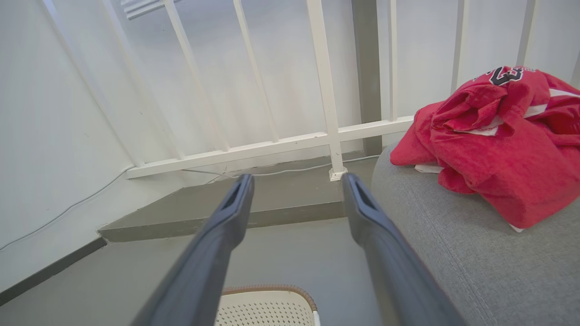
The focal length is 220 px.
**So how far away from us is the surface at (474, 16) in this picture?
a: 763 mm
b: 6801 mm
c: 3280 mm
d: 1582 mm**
a

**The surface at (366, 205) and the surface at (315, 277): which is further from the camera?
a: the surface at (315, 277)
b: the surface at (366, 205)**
a

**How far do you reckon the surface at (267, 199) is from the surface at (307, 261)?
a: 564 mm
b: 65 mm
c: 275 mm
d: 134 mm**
c

